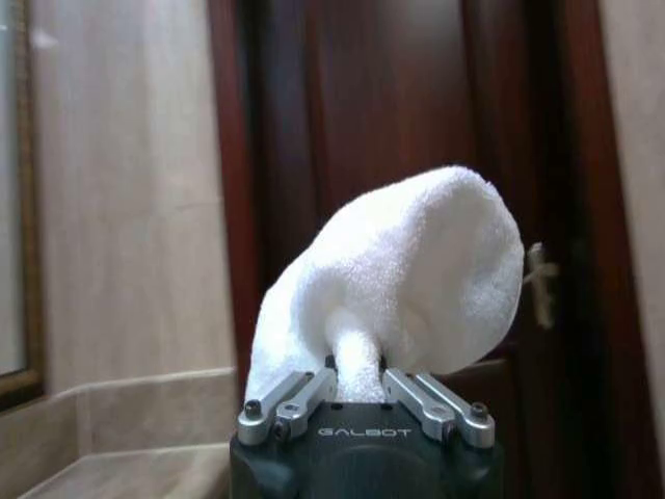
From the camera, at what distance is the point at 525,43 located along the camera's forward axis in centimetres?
79.9

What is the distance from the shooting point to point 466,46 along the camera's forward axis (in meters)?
0.821

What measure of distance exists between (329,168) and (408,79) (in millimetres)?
253

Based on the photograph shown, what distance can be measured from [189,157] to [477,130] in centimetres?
68.6

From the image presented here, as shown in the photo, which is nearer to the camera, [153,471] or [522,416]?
[153,471]

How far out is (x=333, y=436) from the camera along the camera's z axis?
131 mm

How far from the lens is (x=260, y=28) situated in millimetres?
883

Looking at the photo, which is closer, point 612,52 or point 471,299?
point 471,299

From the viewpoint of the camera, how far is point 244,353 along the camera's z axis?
0.731m

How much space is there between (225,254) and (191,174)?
0.591 feet

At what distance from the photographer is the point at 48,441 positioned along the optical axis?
69.6 centimetres

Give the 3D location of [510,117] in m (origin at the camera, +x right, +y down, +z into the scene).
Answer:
(0.408, -0.236, 0.801)

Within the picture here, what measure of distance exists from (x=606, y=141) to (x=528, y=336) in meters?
0.340

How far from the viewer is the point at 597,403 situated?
0.690 m

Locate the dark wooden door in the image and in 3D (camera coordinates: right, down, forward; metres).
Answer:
(395, 94), at (0.142, -0.291, 0.839)

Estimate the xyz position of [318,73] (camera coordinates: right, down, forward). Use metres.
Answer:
(-0.049, -0.339, 0.864)

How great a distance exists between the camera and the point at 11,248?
0.670 meters

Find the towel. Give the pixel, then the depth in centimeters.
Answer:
[406, 281], 18.6 centimeters

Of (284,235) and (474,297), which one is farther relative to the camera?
(284,235)
